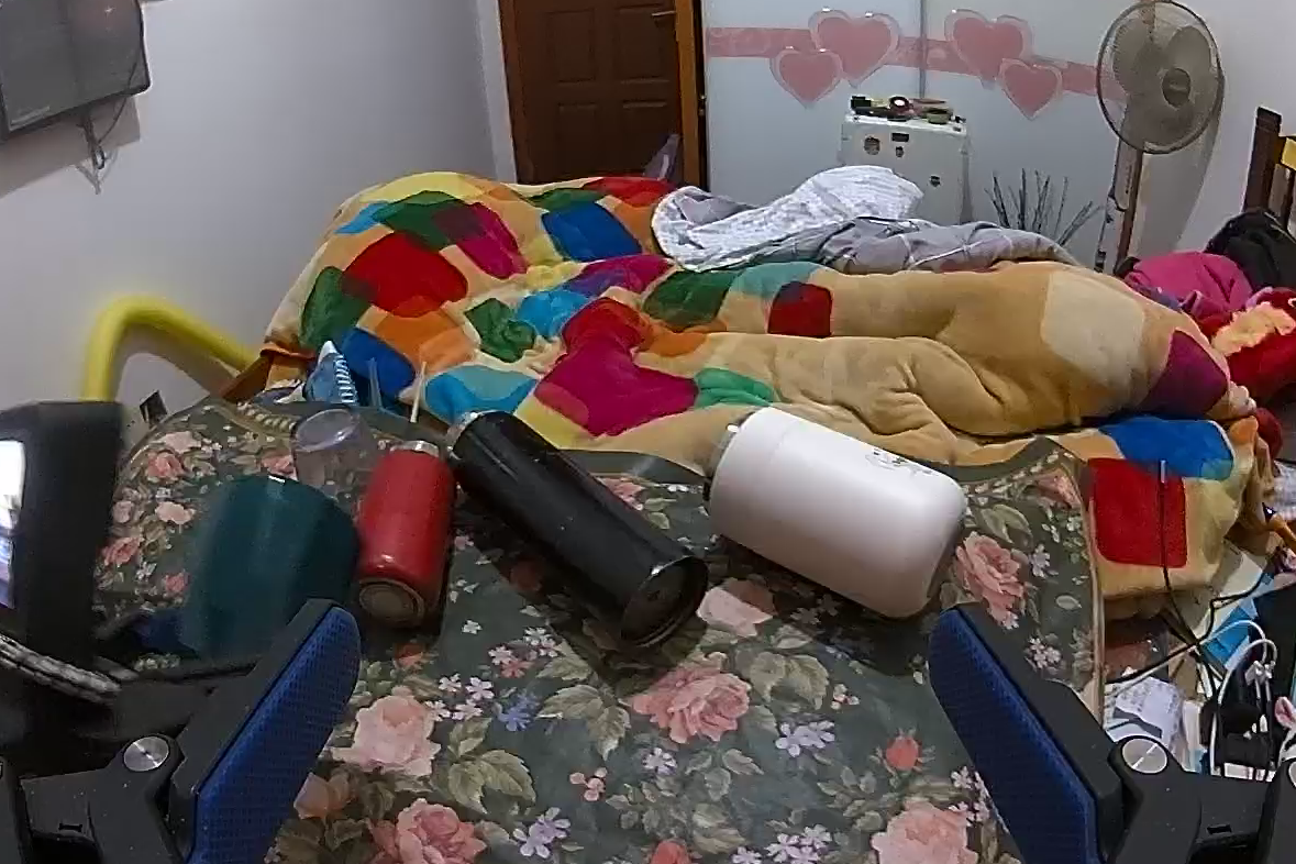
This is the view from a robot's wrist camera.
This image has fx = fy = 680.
To drag the red bottle at (407, 530) toward the middle of the image, which side of it do you hold, right or left?
1: left 2: right
-> 2
With only the camera's flash lighting them and equally reflective surfaces, which should I tell someone will look dimmer, the green cup or the red bottle at (407, 530)?
1: the red bottle 2: the green cup
-> 1
Would it be false to say the black flask at (577, 524) is to the right of the green cup from the camera's view?
1: yes 2: no
-> 2
To tow the white flask at (835, 508) farther from the green cup, which way should the robot drag it, right or left?
1: left 2: right
-> 2
Leaving out the nearer of the green cup and the red bottle at (407, 530) to the camera, is the red bottle at (407, 530) the one left?
1: no 2: yes
-> 2
